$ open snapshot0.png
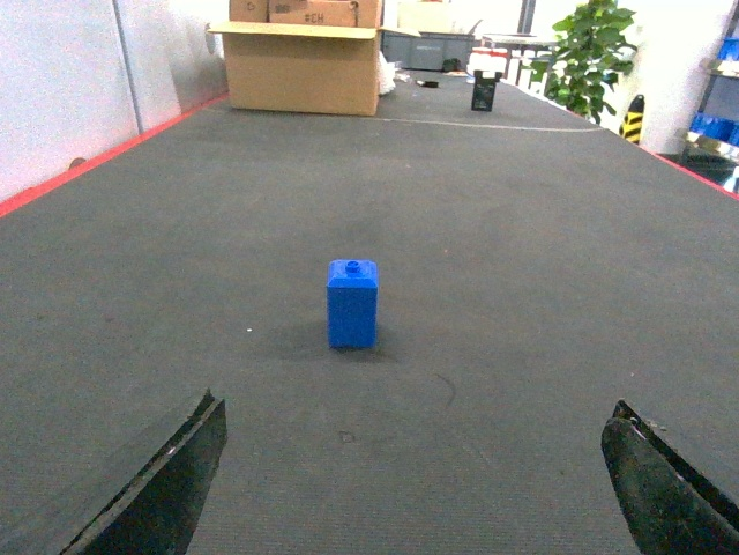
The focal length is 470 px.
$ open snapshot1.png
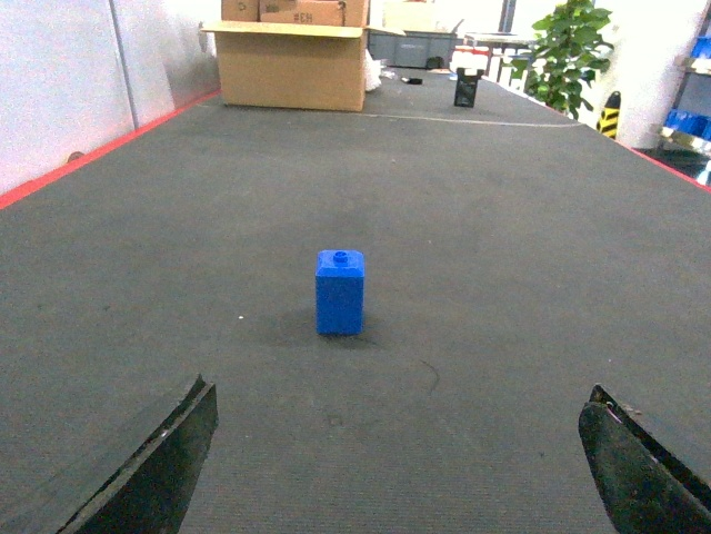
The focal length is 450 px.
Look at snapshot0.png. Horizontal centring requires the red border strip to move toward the right.
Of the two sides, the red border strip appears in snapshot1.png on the left.
